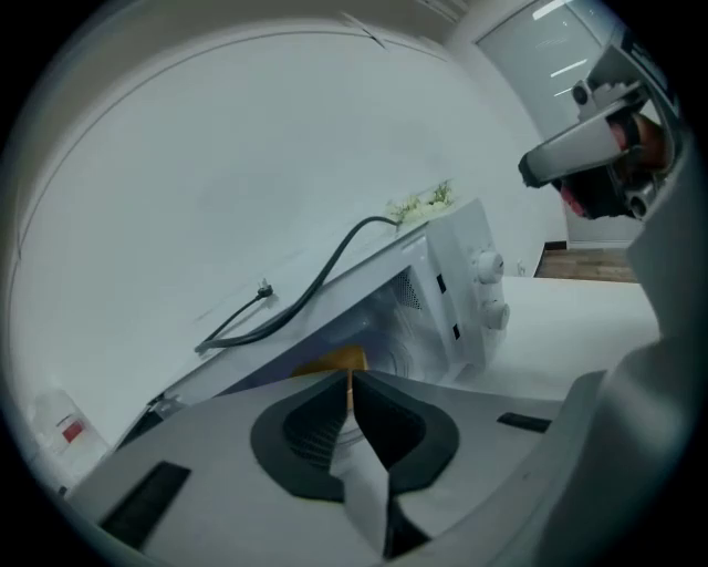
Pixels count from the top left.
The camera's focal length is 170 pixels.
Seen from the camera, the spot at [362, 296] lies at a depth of 162 millimeters.
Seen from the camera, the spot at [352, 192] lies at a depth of 484 millimeters.
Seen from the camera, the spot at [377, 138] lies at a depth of 506 millimeters.
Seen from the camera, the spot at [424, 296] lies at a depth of 191 millimeters.
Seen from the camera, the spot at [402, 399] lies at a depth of 67 millimeters.
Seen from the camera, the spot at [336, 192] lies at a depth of 468 millimeters.
